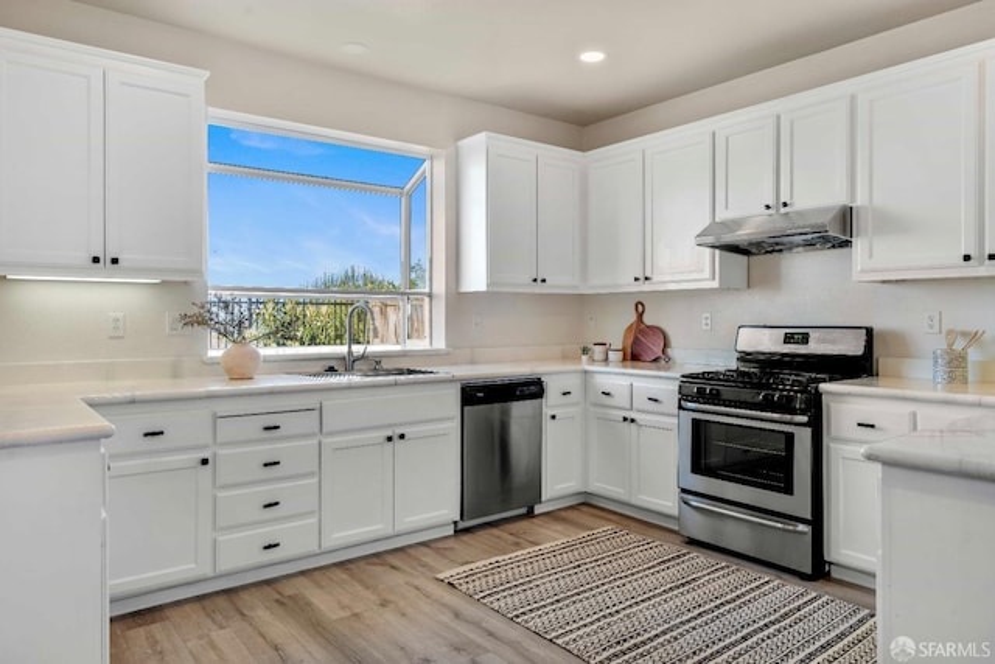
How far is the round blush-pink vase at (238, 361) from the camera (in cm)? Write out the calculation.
Edges: (219, 361), (261, 361)
Real span ≈ 20.5 cm
Span in pixels = 261 - 219 = 42 px
Focal length ≈ 670 px
Distance from the camera = focal length * real span / span in pixels = 670 * 20.5 / 42 = 327.0 cm
